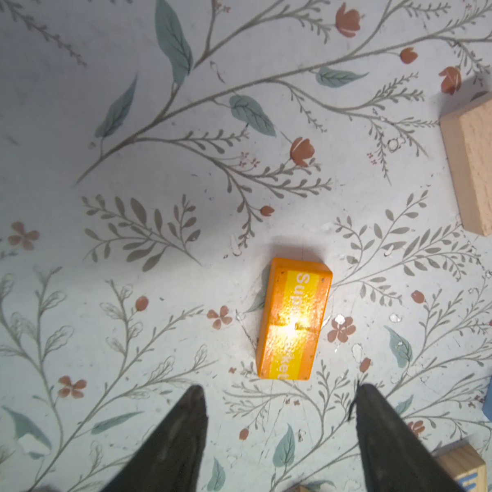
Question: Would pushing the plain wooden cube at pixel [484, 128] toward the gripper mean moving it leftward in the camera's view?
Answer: Yes

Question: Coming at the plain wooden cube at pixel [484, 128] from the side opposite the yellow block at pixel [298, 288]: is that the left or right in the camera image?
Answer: Right

